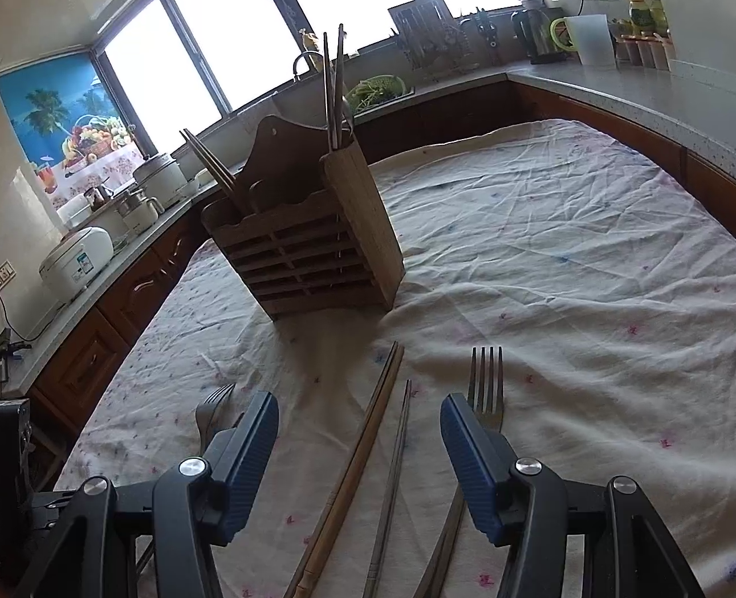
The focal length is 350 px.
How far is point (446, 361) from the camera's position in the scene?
0.231m

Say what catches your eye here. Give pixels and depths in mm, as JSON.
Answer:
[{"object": "wooden chopstick", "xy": [350, 481], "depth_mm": 184}, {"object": "slim fork", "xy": [484, 390], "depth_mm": 199}]

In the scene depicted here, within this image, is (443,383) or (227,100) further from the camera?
(227,100)

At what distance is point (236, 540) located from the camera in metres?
0.174

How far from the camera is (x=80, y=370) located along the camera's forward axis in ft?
2.625

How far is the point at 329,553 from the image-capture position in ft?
0.502

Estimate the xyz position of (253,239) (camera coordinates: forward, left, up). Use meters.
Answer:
(0.297, 0.101, 0.053)

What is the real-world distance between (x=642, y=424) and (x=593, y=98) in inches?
23.98

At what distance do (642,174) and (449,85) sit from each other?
976mm

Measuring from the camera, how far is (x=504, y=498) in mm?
67

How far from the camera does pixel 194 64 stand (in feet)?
5.371

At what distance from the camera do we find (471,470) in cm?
8.0

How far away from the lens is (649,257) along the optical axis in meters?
0.211

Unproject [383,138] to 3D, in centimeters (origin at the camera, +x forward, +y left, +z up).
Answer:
(120.2, -6.0, 59.3)

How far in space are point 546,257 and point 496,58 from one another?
58.75 inches

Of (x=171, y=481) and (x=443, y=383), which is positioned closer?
(x=171, y=481)

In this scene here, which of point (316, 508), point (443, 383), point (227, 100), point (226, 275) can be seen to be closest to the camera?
point (316, 508)

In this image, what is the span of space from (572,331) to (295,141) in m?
0.271
